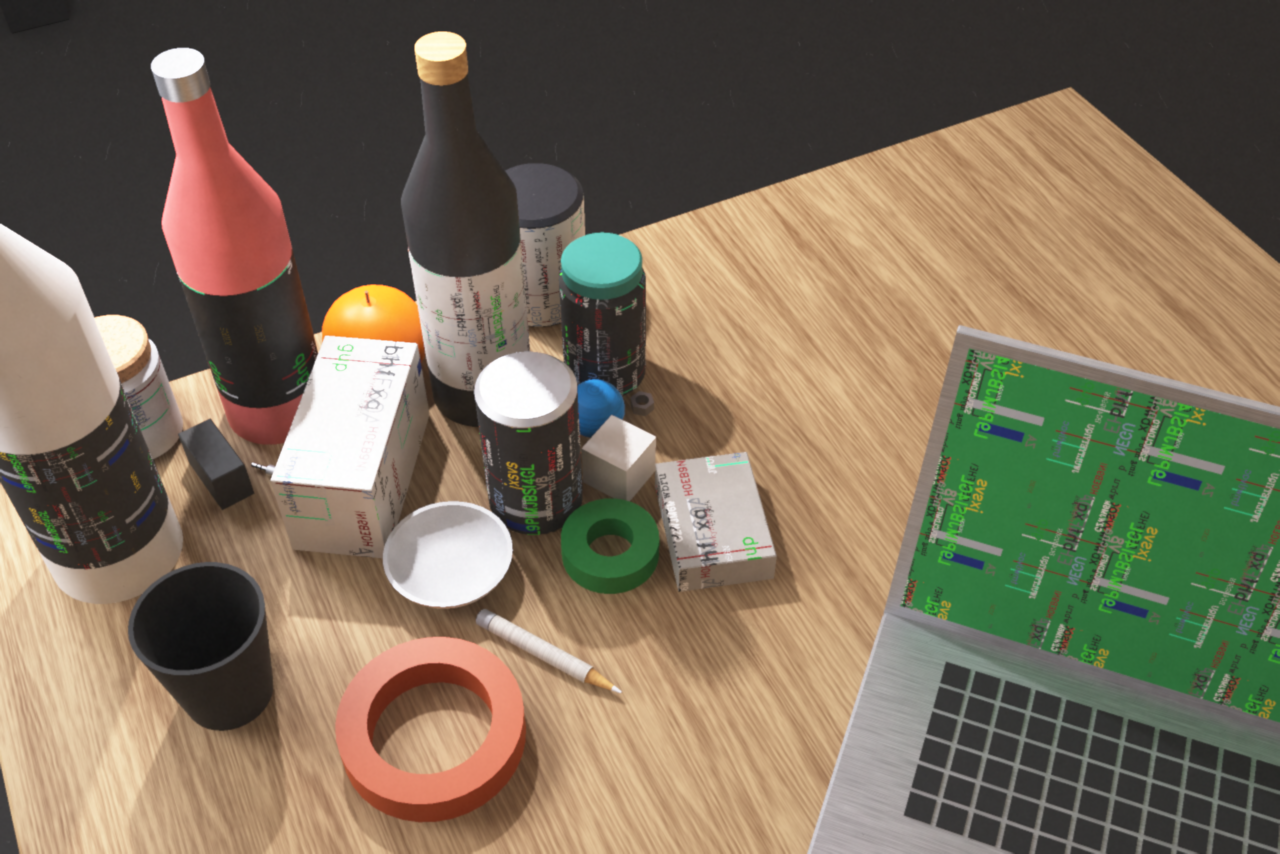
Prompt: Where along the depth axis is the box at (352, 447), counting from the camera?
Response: 91.3 centimetres.

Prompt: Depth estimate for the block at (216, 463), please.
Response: It's roughly 96.0 centimetres from the lens.

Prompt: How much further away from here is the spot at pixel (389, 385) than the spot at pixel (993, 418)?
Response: I'd say 15.1 centimetres.

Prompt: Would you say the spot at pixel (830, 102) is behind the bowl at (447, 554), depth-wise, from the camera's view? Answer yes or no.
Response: yes

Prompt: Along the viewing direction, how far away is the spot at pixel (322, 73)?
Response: Looks like 262.2 centimetres.

